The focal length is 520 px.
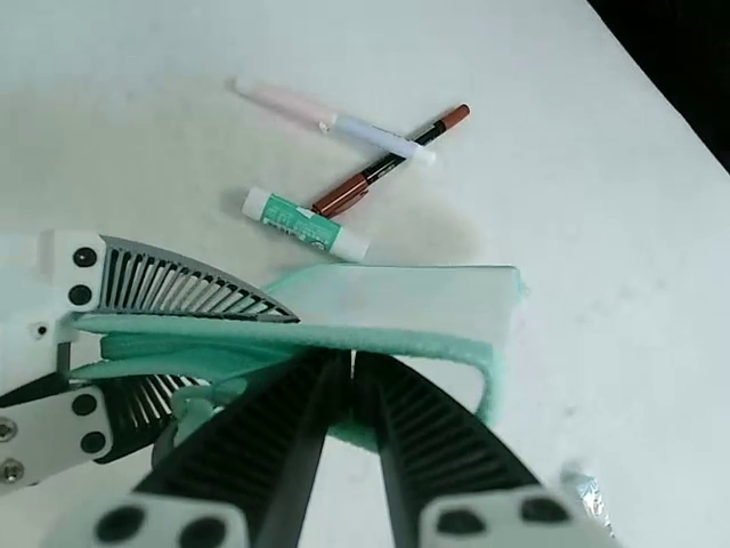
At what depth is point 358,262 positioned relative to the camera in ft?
1.05

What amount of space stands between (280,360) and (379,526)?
9.31 inches

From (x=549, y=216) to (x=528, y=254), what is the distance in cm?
3.1

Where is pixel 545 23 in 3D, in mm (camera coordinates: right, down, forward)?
(133, -172, 369)

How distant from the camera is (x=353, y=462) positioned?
1.051 feet

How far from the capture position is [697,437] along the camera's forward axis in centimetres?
35.4

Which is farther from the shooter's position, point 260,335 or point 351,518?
point 351,518

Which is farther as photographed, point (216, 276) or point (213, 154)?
point (213, 154)

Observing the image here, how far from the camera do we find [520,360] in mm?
338

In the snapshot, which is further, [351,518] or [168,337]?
[351,518]

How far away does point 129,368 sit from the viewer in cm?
14.1

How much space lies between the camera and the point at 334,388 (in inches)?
4.74

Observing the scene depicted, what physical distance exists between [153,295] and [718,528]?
0.40m

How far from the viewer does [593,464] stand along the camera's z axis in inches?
13.29

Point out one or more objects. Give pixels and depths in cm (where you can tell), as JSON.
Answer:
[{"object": "pink pen", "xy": [285, 102], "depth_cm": 32.8}, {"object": "pouch", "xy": [400, 303]}]

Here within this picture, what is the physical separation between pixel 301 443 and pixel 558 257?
29.4 cm

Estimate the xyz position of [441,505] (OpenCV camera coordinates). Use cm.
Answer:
(1.3, 3.6, 7.8)

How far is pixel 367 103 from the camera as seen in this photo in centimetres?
33.7
